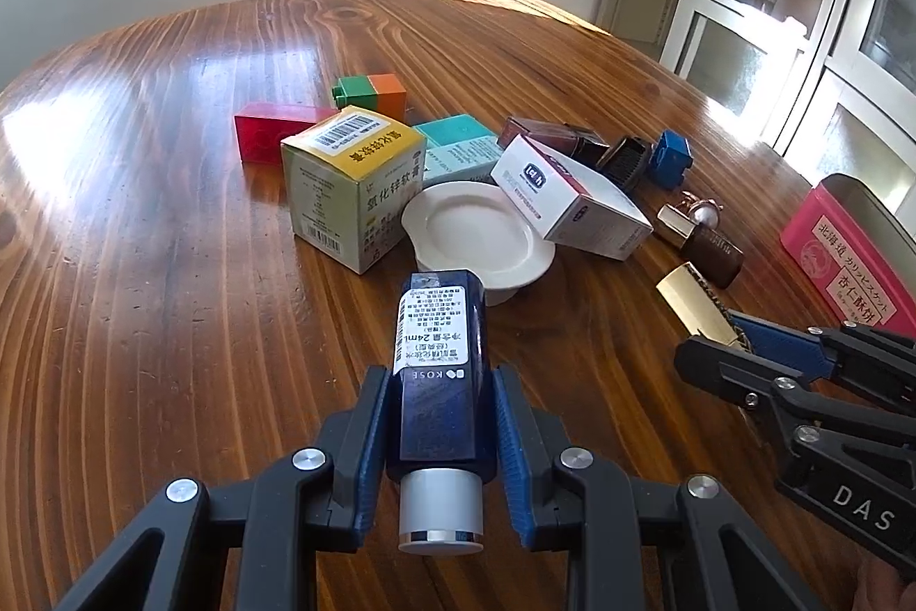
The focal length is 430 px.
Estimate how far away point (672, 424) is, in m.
0.148
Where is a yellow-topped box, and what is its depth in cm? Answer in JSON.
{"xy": [354, 185], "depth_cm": 14.7}
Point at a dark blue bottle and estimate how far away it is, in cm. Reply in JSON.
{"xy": [438, 359], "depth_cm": 11.5}
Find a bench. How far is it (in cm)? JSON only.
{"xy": [131, 255], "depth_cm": 17.2}
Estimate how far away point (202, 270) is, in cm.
17.3
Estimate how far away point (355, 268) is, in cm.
18.0
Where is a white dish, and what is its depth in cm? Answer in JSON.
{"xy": [479, 234], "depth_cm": 18.3}
